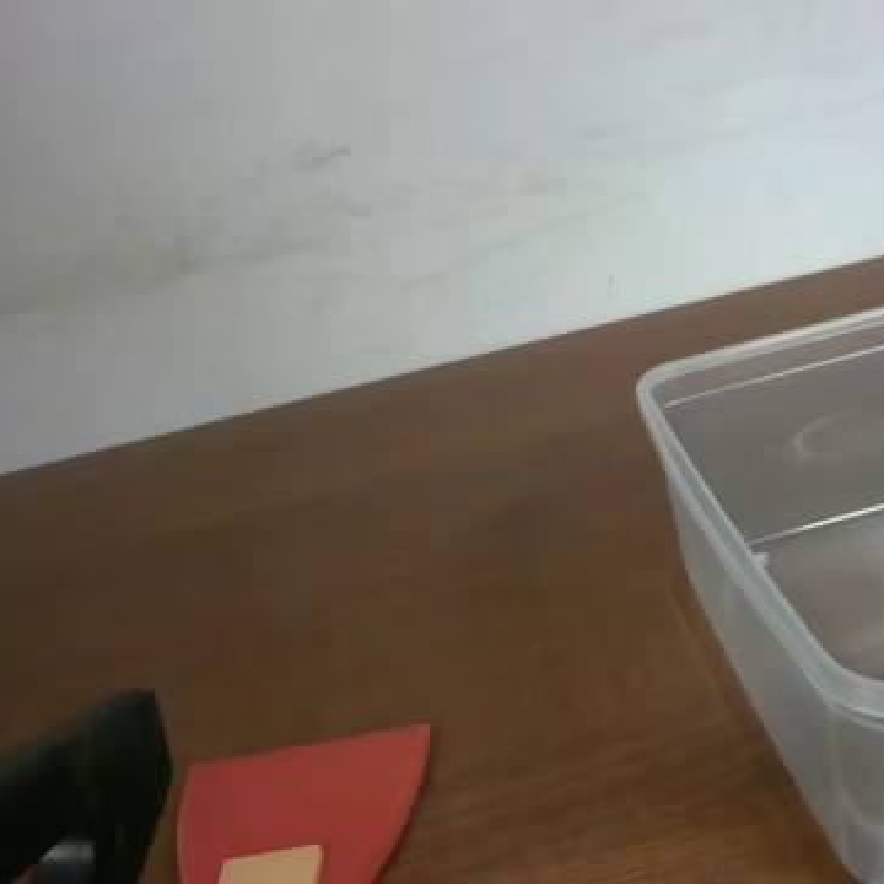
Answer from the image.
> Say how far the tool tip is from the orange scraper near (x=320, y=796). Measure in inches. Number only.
9.2
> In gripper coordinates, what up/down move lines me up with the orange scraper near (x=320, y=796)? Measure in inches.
6.8 down
